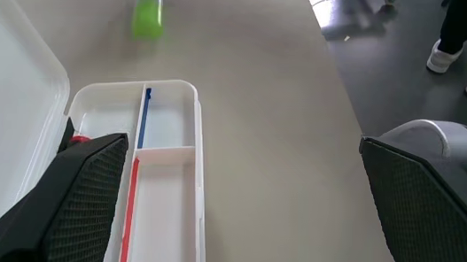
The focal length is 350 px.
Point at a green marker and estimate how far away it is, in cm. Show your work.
Location: (147, 16)
Opposite edges: (136, 2), (161, 2)
Span in the image = 161 - 136 = 25 px
True span: about 2.1 cm
Depth = focal length * true span / span in the image = 350 * 2.1 / 25 = 29.4 cm
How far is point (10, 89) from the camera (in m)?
0.188
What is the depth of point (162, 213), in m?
0.188
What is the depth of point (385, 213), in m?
0.089
